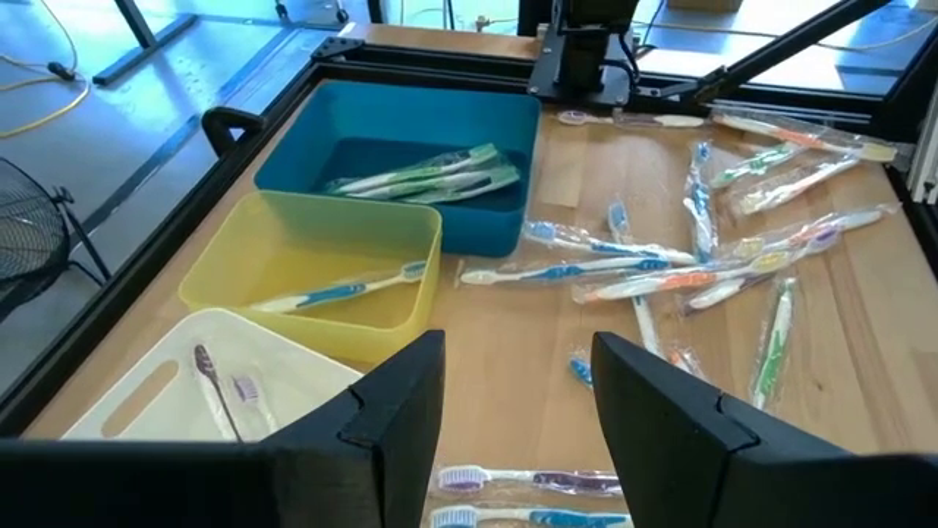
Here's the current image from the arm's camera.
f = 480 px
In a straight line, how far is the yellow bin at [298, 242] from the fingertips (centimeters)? 39.8 cm
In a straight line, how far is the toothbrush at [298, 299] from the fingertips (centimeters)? 33.7 cm
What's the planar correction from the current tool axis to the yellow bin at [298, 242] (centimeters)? 18.2 cm left, 7.8 cm down
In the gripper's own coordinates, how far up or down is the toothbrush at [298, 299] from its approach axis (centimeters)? 10.8 cm down
